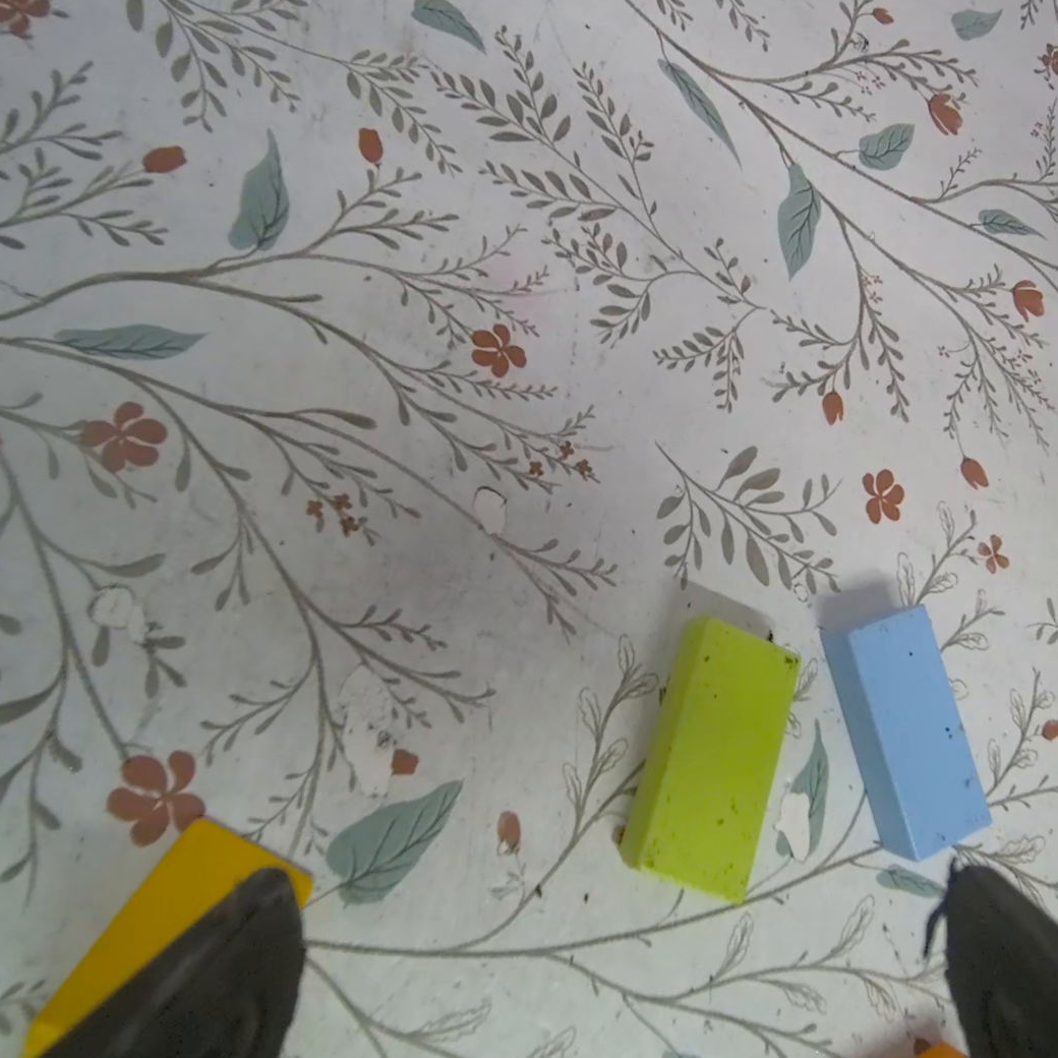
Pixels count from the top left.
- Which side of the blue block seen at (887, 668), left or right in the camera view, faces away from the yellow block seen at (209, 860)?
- right
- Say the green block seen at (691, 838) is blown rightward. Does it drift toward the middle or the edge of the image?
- the edge
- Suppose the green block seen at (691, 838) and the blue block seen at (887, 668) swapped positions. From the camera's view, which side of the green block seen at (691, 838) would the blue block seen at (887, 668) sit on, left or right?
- left
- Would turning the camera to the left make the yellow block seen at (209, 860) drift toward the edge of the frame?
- no
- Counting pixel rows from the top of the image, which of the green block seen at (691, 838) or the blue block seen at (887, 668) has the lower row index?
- the blue block
